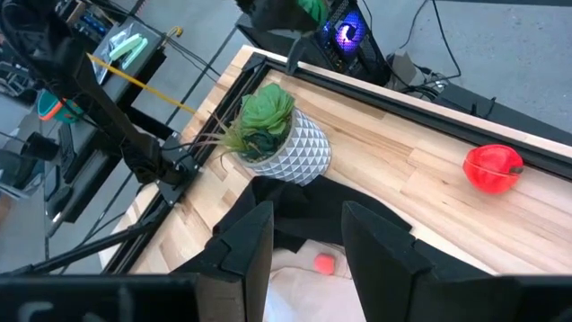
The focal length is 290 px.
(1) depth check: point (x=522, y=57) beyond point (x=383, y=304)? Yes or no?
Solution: Yes
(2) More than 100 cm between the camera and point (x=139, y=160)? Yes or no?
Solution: No
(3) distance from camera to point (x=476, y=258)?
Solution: 35.6 cm
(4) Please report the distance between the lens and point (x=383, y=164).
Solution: 47.4 cm
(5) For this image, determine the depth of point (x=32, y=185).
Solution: 297.0 cm
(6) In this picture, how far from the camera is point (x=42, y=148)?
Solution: 121.6 cm
